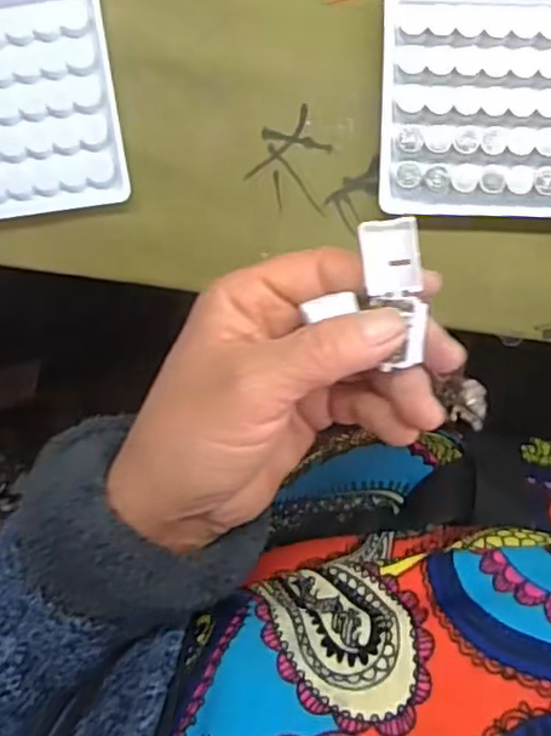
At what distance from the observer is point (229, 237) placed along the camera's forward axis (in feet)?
1.03

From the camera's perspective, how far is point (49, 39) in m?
0.31

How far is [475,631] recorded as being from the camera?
0.27 metres

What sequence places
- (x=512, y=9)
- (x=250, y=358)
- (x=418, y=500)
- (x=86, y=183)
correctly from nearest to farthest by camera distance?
(x=250, y=358) → (x=512, y=9) → (x=86, y=183) → (x=418, y=500)

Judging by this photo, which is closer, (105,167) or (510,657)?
(510,657)

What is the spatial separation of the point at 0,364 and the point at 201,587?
22.09 inches

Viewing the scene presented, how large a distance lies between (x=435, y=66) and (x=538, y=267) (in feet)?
0.32

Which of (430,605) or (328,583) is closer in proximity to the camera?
(430,605)

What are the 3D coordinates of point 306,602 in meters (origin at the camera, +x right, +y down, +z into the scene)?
(0.015, 0.100, 0.322)

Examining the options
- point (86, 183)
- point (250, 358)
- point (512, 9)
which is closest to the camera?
point (250, 358)

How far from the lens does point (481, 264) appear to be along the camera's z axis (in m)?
0.30

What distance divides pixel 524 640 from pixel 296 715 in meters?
0.09

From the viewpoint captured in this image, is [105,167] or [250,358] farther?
[105,167]

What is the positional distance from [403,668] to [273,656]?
0.164ft

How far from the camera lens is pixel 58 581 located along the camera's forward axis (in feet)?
0.89

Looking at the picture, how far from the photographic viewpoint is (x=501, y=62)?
0.919 feet

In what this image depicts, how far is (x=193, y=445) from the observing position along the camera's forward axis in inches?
9.98

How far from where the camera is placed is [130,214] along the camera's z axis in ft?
1.03

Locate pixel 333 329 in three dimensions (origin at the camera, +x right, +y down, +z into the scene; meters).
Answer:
(0.020, -0.014, 0.246)

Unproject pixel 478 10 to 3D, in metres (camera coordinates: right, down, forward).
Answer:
(0.084, -0.148, 0.281)

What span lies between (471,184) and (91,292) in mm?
609

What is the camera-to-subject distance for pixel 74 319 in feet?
2.69

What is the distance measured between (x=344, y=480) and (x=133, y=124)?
233 millimetres
